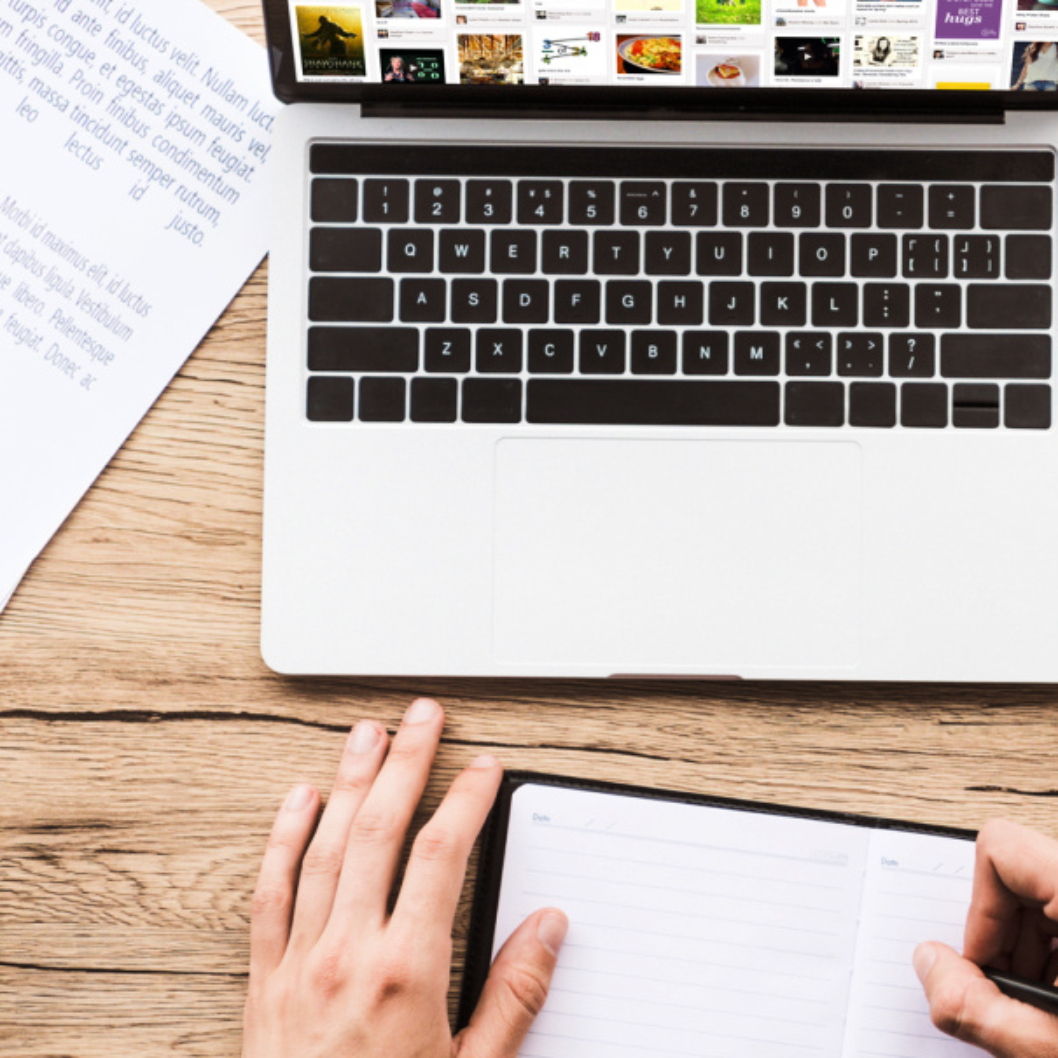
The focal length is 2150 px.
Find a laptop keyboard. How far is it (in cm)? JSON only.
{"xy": [679, 287], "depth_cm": 78.2}
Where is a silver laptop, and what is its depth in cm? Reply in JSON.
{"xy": [682, 187], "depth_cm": 78.5}
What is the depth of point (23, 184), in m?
0.802
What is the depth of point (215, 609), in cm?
79.9
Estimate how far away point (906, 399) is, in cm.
78.0
